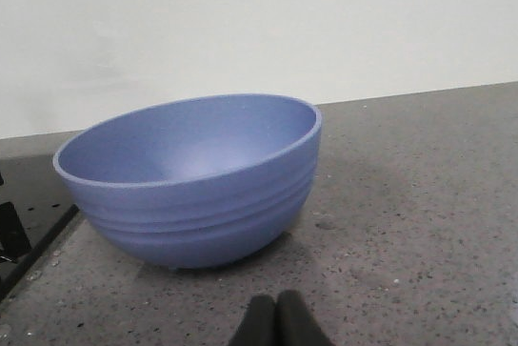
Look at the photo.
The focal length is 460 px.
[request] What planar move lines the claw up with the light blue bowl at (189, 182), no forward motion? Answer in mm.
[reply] Jog 37 millimeters left and 8 millimeters up.
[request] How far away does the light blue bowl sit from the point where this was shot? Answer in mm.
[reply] About 199 millimeters from the camera.
